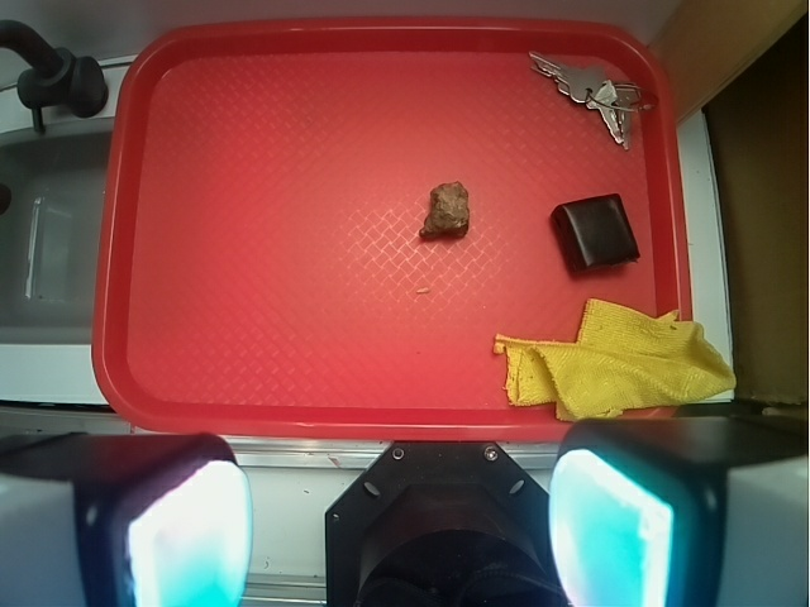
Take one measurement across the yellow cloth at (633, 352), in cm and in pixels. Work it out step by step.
Physical size ≈ 14.0 cm
Edge pixels: (507, 375), (706, 339)
Apparent size = √((706 − 507)² + (375 − 339)²) = 202 px
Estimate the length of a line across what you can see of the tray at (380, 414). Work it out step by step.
Physical size ≈ 41.1 cm
Edge pixels: (103, 229), (684, 229)
Apparent size = 684 − 103 = 581 px
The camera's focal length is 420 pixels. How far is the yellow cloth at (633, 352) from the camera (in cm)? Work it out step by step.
Depth = focal length × physical size / apparent size = 420 × 14.0 / 202 = 29.1 cm
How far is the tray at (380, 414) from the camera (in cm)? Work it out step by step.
Depth = focal length × physical size / apparent size = 420 × 41.1 / 581 = 29.7 cm
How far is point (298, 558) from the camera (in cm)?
28.2
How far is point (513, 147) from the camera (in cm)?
30.8
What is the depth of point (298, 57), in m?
0.314
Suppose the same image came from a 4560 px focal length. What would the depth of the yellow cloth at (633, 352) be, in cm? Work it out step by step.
Depth = focal length × physical size / apparent size = 4560 × 14.0 / 202 = 316.0 cm
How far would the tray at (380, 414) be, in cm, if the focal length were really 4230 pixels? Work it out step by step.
Depth = focal length × physical size / apparent size = 4230 × 41.1 / 581 = 299.2 cm
